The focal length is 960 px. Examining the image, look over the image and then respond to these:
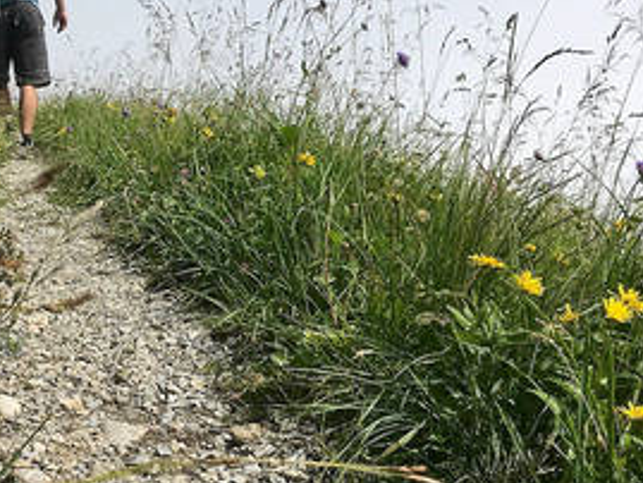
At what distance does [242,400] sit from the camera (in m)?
3.82

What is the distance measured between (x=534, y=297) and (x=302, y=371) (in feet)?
2.84

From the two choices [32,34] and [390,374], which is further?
[32,34]

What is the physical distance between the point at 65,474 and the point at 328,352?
3.86ft

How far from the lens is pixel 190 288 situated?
15.7ft

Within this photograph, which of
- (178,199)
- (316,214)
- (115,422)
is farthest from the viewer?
(178,199)

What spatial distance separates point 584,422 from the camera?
9.56 ft

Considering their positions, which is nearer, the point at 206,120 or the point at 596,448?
the point at 596,448

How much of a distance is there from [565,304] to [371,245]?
874 mm

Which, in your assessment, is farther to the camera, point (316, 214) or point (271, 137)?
point (271, 137)

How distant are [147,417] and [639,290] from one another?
184 centimetres

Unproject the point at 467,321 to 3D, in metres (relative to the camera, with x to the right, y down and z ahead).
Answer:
(0.47, 0.27, 3.43)

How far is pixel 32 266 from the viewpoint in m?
4.93

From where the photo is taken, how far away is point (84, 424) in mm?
3429

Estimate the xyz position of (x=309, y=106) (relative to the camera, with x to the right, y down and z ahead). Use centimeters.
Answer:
(-9, -79, 574)

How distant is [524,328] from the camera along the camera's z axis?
336 centimetres

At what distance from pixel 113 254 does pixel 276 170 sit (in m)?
1.15

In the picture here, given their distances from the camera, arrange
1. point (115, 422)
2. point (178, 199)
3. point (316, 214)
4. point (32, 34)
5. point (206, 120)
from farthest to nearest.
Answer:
point (32, 34), point (206, 120), point (178, 199), point (316, 214), point (115, 422)

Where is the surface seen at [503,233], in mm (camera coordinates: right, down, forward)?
(707, -35, 4159)

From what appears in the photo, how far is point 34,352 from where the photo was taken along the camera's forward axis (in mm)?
3939

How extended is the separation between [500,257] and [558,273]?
251mm

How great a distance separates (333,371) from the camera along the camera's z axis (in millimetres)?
3601

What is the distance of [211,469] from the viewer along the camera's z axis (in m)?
3.28
